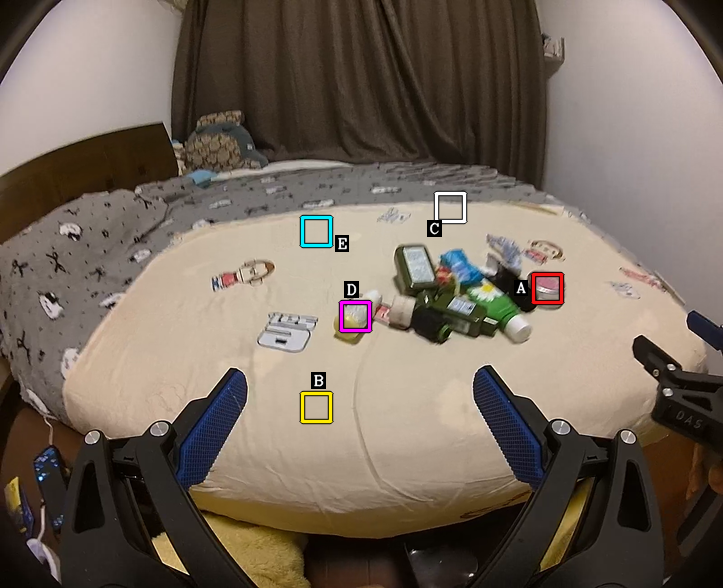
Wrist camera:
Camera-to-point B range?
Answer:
245 millimetres
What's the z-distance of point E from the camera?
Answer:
595 millimetres
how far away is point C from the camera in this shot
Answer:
685 millimetres
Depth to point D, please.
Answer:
308 millimetres
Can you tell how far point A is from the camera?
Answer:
332 millimetres
